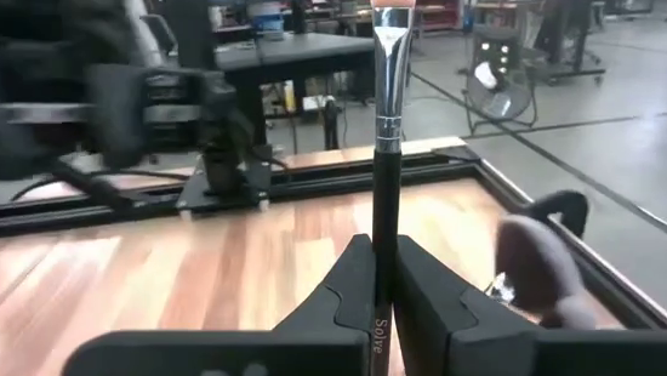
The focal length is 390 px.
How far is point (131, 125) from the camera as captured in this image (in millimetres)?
239

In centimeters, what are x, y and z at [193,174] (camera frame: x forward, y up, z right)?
(60.3, 2.1, -21.2)

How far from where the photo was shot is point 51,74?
21.4 cm

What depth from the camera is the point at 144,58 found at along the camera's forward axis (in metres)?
0.245

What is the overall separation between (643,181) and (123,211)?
102.79 inches

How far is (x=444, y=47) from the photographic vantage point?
16.318ft

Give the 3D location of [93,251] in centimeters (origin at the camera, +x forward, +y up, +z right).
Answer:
(49.1, -7.8, -29.5)

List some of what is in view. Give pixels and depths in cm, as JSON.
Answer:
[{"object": "brush", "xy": [387, 119], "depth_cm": 8.7}]

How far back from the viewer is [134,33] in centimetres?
23.9

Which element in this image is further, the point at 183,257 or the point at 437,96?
the point at 437,96

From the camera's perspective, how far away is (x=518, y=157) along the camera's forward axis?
2.584 metres

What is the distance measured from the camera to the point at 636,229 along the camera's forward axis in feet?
5.906

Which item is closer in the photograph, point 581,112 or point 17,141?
point 17,141

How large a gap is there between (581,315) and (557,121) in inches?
129.32

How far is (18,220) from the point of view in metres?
0.548

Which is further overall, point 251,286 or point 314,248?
point 314,248

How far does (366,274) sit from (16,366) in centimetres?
40.2

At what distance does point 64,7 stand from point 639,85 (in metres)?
4.556
